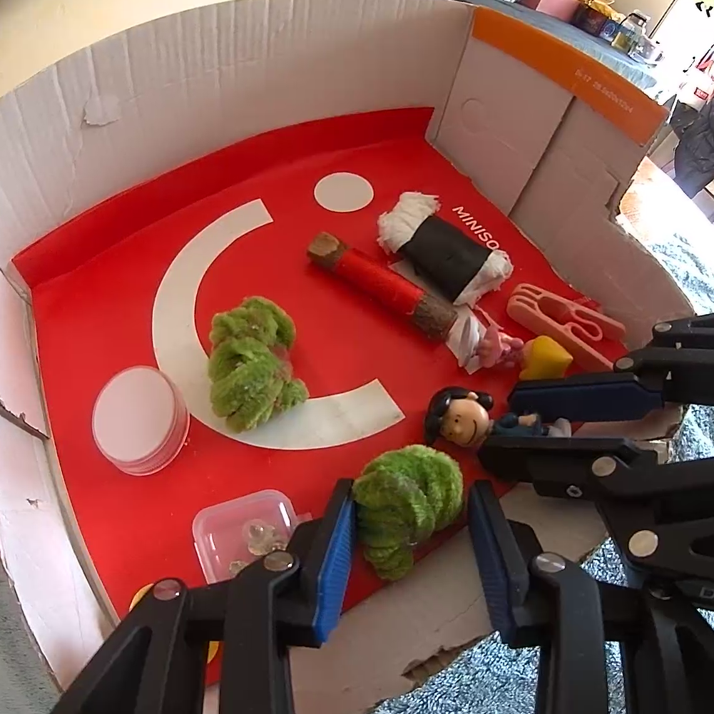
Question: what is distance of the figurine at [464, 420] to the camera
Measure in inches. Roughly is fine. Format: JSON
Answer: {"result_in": 5}

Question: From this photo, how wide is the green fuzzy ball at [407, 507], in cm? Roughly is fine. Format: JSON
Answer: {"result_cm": 3}

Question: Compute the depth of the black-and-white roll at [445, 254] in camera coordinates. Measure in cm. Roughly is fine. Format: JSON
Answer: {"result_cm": 16}

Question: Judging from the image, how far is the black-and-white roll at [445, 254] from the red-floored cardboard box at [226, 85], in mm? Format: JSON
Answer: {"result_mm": 130}

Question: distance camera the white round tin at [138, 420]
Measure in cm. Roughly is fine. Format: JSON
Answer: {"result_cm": 11}

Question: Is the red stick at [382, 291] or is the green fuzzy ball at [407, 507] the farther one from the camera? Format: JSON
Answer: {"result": "red stick"}

